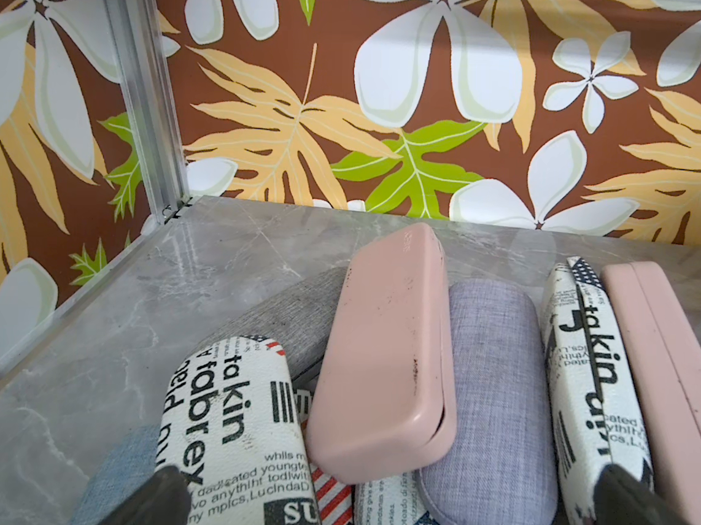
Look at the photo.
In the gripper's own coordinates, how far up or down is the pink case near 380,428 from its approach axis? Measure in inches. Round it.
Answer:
down 2
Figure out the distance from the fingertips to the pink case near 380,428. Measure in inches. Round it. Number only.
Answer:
3
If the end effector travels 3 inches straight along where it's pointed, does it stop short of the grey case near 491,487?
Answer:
no
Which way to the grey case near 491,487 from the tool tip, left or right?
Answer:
right
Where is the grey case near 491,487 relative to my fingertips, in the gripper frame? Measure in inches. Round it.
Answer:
right 2, then down 3, then forward 2
